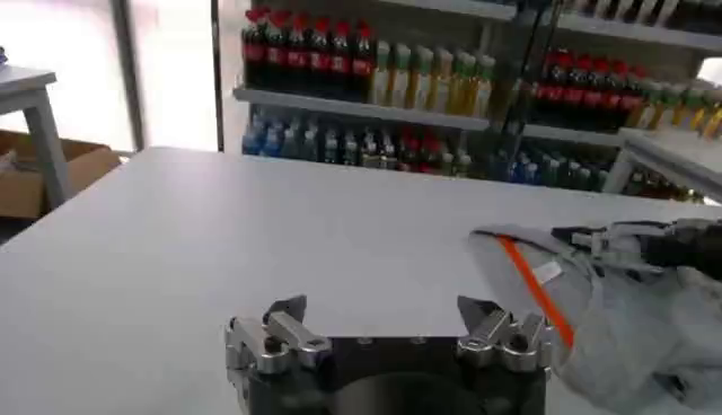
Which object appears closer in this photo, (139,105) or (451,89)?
(451,89)

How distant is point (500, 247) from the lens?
1.396ft

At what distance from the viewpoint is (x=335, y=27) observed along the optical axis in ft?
4.157

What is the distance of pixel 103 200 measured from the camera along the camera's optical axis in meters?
0.402

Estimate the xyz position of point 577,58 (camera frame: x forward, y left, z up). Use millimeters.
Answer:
(1366, -795, 571)

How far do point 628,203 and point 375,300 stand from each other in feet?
1.687

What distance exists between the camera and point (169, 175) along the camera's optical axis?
475 millimetres

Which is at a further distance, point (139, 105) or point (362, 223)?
point (139, 105)

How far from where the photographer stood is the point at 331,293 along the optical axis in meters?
0.322

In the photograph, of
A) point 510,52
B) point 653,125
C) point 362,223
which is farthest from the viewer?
point 653,125

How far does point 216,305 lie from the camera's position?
0.959 feet

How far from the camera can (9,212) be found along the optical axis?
157.4 cm

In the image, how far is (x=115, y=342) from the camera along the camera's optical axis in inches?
9.80

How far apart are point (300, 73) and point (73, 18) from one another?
131.0 cm

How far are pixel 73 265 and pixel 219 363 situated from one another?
0.168 meters

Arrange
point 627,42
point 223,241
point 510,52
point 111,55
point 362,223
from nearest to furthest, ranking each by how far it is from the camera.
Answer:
1. point 223,241
2. point 362,223
3. point 510,52
4. point 627,42
5. point 111,55

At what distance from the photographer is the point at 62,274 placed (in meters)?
0.297

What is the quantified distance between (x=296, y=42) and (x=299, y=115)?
34.3 centimetres

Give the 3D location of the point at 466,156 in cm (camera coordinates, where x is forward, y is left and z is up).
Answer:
(142.0, -39.8, 21.4)

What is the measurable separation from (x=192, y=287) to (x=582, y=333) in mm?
317

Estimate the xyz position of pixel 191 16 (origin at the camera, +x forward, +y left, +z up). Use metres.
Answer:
(1.736, 0.803, 0.921)

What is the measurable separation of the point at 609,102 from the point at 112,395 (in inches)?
62.98

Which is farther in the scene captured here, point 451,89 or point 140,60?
point 140,60
